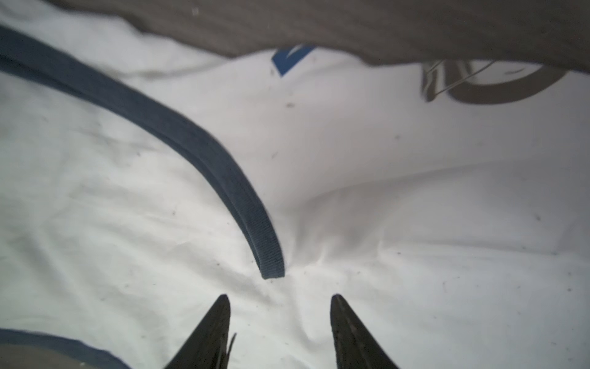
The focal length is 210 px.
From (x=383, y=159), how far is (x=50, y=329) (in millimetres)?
289

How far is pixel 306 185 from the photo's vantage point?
143 mm

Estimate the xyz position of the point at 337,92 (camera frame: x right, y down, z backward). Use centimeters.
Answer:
(3.5, -5.6, -13.3)

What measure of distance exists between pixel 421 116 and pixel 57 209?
262 millimetres

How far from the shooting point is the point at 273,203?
145mm

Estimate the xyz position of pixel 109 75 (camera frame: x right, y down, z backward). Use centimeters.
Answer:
(-11.3, -6.7, -13.4)

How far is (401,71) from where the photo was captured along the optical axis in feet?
0.43

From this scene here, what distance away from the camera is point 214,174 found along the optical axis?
0.14 metres

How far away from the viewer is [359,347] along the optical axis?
0.216 ft

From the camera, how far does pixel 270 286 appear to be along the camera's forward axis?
155 mm

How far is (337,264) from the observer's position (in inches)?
5.99

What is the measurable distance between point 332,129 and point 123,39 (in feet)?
0.47

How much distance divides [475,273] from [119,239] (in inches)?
10.29

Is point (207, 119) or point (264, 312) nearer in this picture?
point (207, 119)

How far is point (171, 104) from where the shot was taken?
13.5 cm

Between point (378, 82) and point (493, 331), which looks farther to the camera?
point (493, 331)
